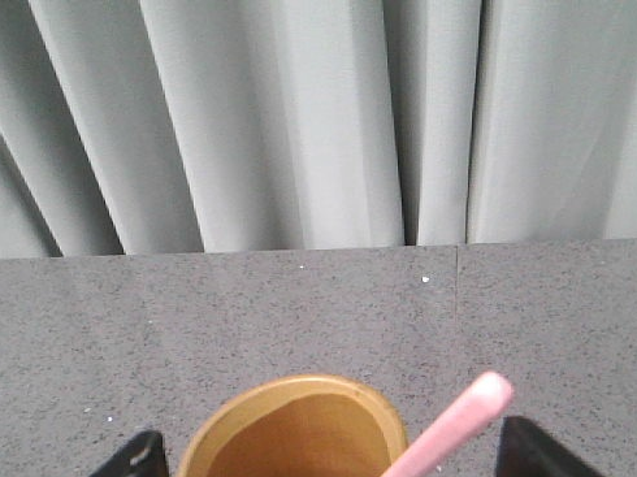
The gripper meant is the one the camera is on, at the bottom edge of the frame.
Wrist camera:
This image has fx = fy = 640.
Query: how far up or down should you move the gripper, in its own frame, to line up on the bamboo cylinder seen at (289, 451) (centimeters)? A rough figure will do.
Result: Down: 8 centimeters.
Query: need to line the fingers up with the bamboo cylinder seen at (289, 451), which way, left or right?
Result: Left.
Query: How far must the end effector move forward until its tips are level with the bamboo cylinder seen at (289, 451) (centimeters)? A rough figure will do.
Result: ~13 centimeters.
